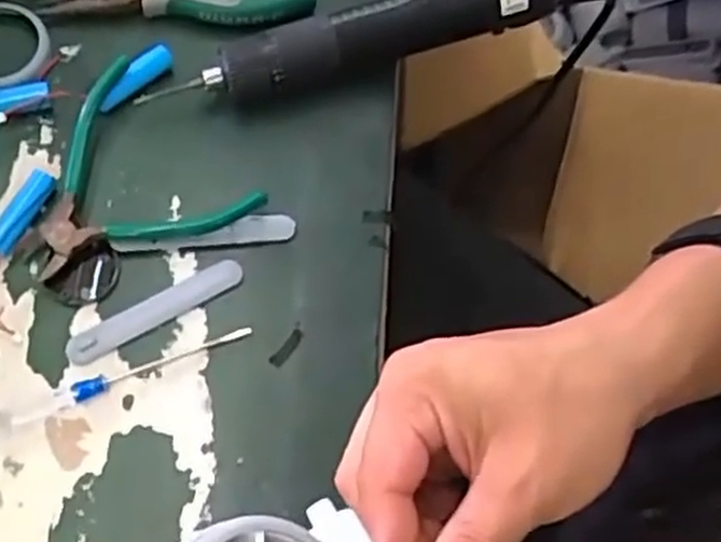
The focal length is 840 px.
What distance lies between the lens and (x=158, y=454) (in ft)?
1.29

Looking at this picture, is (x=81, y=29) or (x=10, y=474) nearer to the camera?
(x=10, y=474)

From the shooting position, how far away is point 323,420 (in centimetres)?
40.9

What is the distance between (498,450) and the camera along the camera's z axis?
30.6 cm

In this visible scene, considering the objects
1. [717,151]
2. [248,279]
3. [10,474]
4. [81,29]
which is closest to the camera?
[10,474]

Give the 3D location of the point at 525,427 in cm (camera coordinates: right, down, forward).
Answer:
(5.8, 5.5, 30.7)

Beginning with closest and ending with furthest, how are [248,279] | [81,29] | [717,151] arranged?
[248,279]
[81,29]
[717,151]

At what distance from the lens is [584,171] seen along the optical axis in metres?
0.67

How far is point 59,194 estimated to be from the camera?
435mm

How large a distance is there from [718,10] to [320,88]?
695mm

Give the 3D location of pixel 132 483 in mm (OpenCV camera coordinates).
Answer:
(-107, 100, 386)

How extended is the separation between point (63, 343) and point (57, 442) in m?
0.05

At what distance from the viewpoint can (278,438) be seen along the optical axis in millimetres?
404

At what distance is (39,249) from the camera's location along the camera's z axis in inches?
16.28

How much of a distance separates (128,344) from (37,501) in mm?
84

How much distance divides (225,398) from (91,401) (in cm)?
6.5

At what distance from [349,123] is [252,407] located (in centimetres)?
16.7

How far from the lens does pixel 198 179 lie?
443 millimetres

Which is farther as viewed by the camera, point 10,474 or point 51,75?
point 51,75

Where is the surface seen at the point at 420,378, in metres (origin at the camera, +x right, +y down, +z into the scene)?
(0.022, 0.040, 0.315)

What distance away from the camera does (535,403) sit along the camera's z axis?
31.0 cm

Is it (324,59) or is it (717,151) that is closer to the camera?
(324,59)

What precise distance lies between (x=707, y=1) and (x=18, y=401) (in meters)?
0.89
